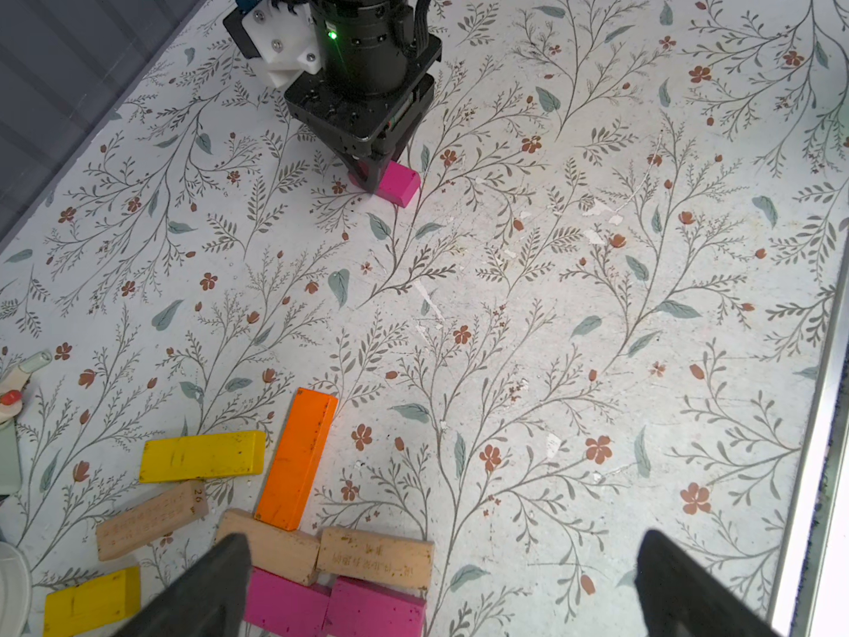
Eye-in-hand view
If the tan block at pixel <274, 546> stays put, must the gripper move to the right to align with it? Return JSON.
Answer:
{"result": false}
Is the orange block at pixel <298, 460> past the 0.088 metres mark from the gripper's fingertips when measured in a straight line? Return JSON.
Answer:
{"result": true}
